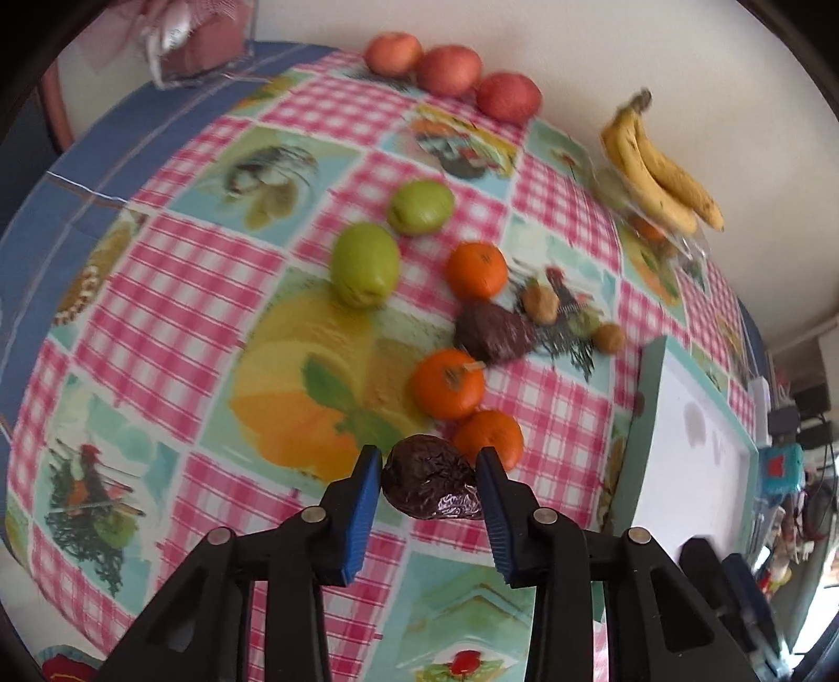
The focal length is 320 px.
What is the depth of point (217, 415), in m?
0.139
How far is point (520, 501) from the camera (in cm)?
8.2
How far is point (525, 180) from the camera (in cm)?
25.0
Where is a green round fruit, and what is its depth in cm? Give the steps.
Pixel: (365, 254)
Edges: (330, 265), (399, 265)
Size in the image = 399 − 330 = 69 px
Real size ≈ 3.5 cm
Depth = focal length × real size ÷ size in the image = 320 × 3.5 ÷ 69 = 16.2 cm
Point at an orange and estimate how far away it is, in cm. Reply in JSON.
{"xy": [476, 268], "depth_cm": 17.3}
